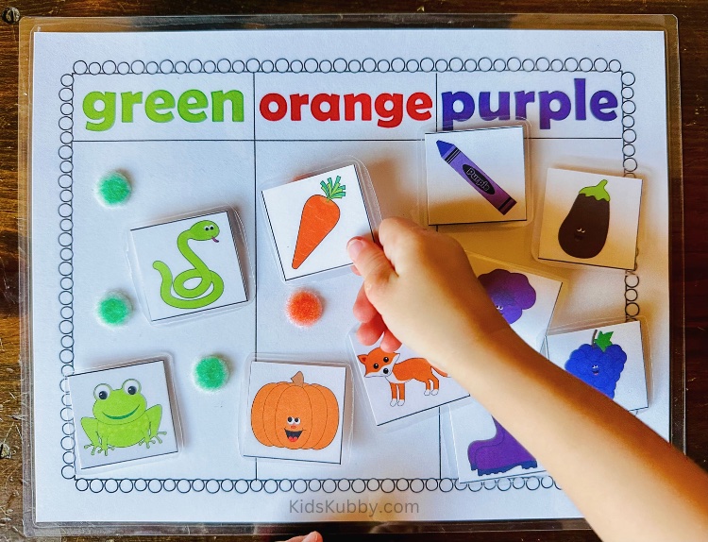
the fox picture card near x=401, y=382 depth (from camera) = 14.1 in
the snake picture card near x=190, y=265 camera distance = 14.0 in
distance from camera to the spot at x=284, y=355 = 14.2 in
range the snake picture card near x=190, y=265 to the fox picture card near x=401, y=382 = 4.2 in
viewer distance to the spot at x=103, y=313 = 14.1 in
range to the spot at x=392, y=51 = 14.2 in
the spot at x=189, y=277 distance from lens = 14.0 in
